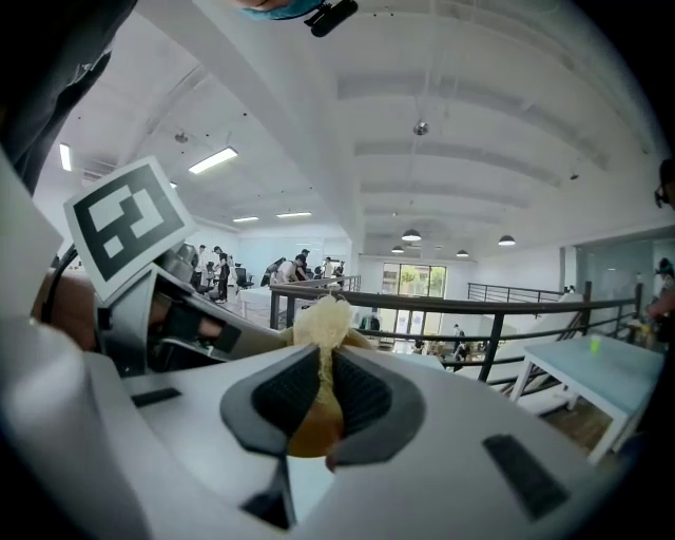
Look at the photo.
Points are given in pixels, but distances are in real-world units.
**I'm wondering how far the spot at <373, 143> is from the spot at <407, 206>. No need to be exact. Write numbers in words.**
two hundred seventy-seven centimetres

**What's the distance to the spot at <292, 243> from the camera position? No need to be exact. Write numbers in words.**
five hundred thirty-eight centimetres

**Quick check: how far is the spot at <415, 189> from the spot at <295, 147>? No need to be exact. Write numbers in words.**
four hundred five centimetres

